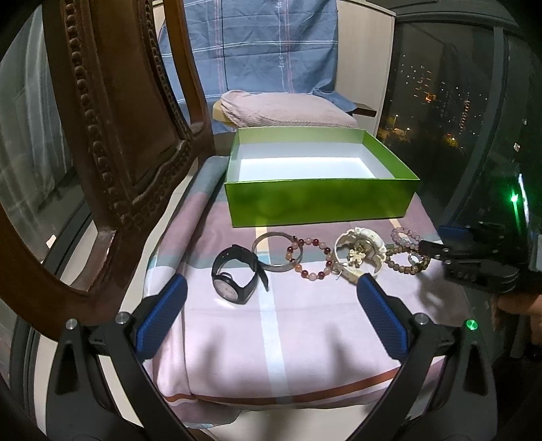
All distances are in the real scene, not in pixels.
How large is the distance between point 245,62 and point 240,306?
3.490ft

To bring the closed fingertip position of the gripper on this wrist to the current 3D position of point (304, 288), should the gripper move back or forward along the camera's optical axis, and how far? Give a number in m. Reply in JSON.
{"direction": "forward", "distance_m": 0.082}

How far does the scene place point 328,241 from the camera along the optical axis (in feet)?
0.86

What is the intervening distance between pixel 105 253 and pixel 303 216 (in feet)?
0.77

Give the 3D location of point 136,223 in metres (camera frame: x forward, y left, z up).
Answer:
(0.165, 0.125, -0.007)

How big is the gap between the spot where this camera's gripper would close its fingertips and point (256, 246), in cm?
12.9

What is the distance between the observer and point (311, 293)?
0.21 metres

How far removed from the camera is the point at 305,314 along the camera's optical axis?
190 millimetres

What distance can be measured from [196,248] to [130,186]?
116mm

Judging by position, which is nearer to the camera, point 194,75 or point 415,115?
point 194,75

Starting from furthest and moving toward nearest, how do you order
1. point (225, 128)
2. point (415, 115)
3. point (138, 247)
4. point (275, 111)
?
point (415, 115) > point (225, 128) > point (275, 111) > point (138, 247)

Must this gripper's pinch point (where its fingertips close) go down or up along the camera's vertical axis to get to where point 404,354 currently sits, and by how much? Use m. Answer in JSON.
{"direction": "down", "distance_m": 0.016}

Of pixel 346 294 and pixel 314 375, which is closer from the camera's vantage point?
pixel 314 375

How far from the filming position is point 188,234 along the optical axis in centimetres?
23.0

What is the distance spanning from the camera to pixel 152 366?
0.13 metres

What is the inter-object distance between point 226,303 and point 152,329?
5.49 inches

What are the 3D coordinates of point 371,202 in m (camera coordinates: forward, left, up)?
(0.267, -0.142, 0.018)

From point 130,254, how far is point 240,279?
0.12 metres

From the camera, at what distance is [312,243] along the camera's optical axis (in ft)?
0.85

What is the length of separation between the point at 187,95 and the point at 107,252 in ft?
1.00

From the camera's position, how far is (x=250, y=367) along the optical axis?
149 millimetres

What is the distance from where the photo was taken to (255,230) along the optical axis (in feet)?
0.92

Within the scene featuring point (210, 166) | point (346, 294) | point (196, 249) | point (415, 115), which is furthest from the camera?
point (415, 115)

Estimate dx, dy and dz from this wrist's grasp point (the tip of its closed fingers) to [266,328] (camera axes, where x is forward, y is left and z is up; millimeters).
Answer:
(49, 3, -73)

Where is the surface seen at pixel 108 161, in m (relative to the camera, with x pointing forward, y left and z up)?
(0.130, 0.135, 0.045)

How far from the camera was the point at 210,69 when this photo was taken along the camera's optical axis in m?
0.81

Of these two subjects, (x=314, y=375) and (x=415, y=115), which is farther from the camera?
(x=415, y=115)
